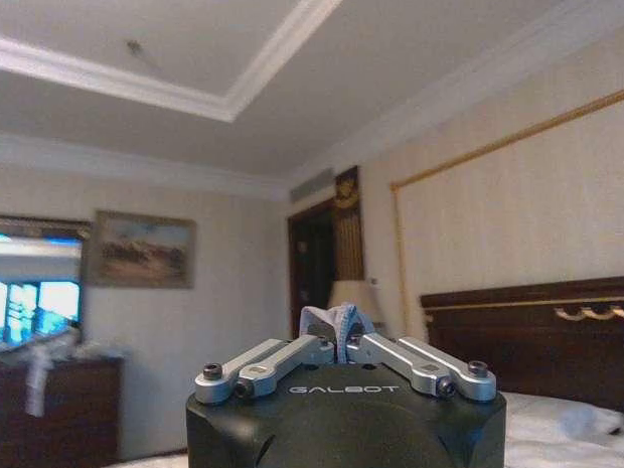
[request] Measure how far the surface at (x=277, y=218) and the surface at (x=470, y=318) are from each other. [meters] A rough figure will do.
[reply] roughly 2.4m
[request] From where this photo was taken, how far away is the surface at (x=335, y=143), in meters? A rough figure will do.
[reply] roughly 3.4m
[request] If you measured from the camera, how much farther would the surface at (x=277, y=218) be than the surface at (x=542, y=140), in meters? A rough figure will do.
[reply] roughly 2.1m
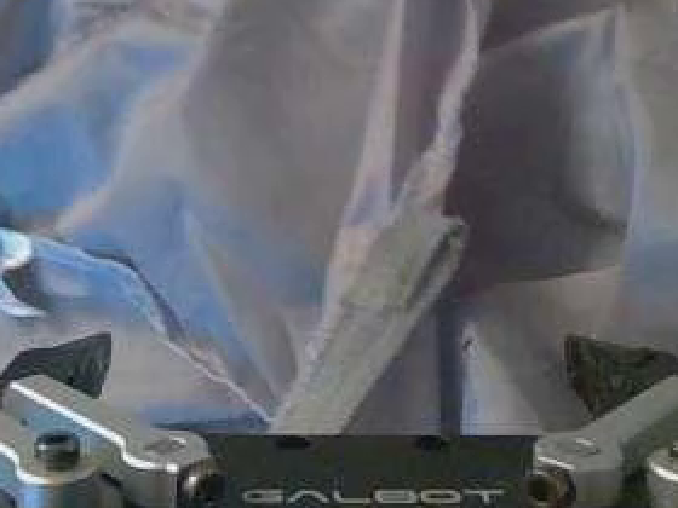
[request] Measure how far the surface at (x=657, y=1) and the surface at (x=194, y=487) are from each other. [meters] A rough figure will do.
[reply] roughly 0.2m
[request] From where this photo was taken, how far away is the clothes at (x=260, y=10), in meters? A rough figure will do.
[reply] roughly 0.3m
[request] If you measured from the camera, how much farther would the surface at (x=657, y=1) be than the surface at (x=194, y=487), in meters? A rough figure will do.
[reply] roughly 0.1m
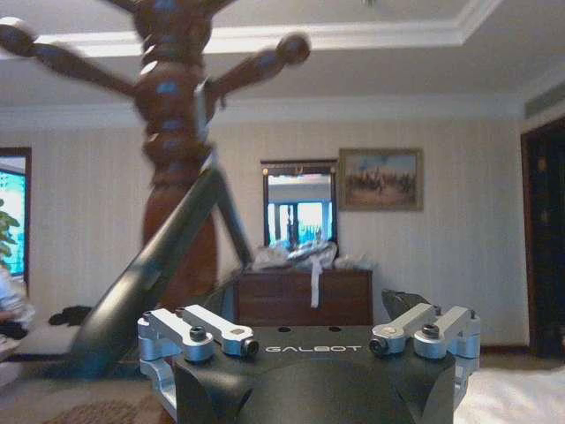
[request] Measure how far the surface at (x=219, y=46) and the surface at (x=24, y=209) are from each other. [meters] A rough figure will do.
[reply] roughly 2.7m
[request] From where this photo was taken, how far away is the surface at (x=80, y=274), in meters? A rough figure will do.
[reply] roughly 3.5m
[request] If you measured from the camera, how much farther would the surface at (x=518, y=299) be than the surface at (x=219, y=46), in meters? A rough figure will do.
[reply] roughly 0.8m
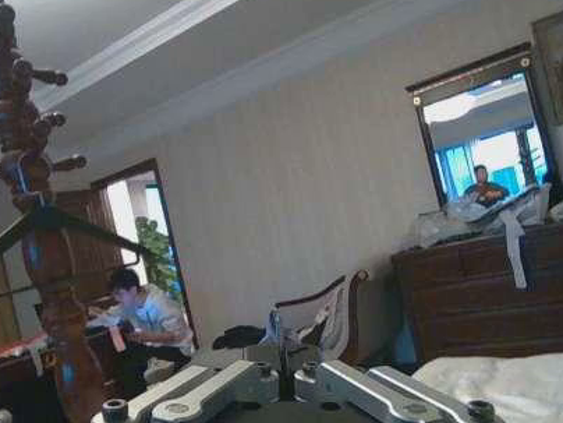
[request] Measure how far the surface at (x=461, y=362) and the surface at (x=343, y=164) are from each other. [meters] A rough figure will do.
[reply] roughly 2.5m
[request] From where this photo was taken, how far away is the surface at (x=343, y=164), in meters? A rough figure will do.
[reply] roughly 4.0m
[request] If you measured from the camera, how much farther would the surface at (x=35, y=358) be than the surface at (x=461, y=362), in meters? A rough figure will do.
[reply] roughly 1.5m
